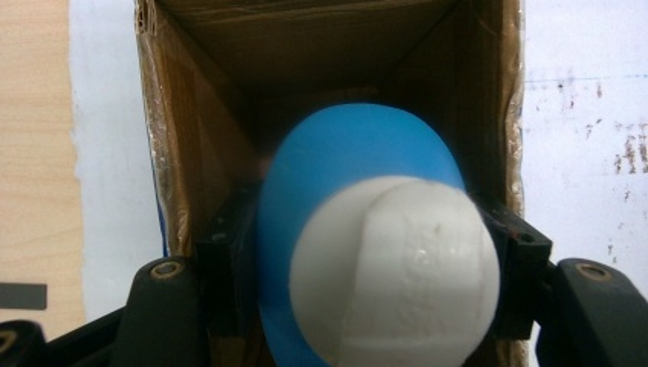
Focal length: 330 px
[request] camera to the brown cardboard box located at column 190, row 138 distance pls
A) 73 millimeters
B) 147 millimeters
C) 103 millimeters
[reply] C
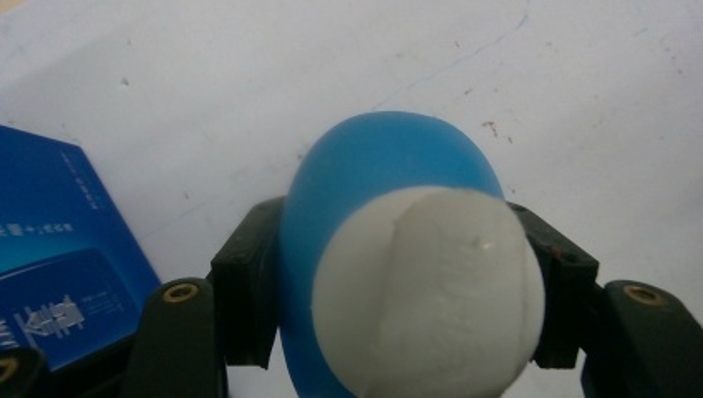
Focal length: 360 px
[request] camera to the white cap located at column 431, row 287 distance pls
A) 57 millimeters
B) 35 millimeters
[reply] A
